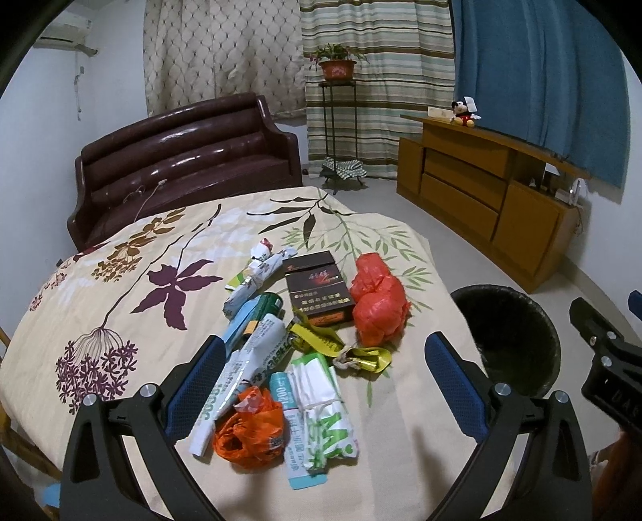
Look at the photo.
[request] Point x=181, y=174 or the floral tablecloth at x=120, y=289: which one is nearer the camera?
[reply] the floral tablecloth at x=120, y=289
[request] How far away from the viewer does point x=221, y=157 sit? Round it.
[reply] 183cm
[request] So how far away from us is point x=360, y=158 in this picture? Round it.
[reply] 211cm
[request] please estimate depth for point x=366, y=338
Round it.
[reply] 19cm
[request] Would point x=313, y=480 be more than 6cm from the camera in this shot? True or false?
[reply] true
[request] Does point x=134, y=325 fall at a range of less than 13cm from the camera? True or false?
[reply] false
